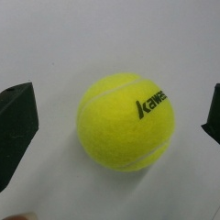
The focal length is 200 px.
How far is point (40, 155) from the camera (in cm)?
15.3
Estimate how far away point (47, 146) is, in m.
0.16
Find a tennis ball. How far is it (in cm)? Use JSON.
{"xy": [125, 122], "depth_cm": 10.7}
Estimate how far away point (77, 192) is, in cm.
14.7
